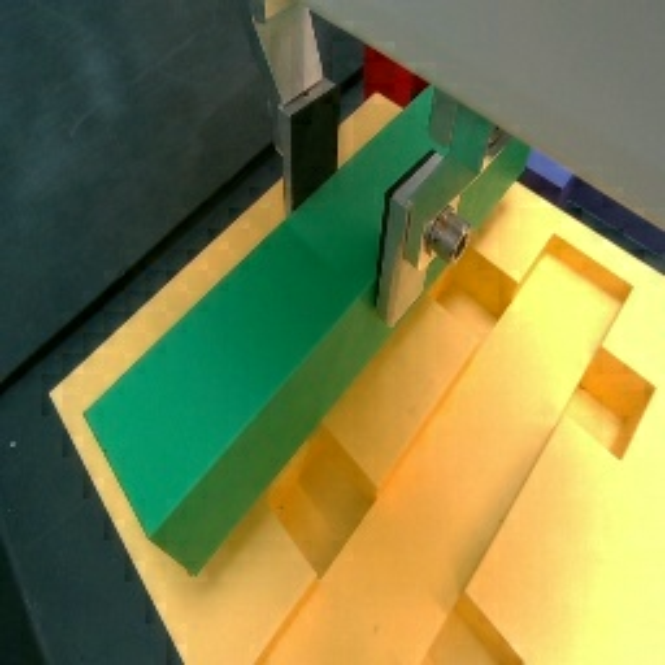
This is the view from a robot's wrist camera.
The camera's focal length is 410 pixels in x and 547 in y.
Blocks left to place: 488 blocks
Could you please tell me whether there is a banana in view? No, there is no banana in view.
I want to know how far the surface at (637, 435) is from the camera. 15.8 cm.
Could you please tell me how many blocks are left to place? 488 blocks
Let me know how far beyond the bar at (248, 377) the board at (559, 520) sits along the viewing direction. 3.4 cm.
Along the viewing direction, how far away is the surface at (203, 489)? 10.3 cm.
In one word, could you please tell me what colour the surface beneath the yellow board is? Black
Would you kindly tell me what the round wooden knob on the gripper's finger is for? It's a metal bolt, not a wooden knob.
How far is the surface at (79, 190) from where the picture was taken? 26.3 cm.
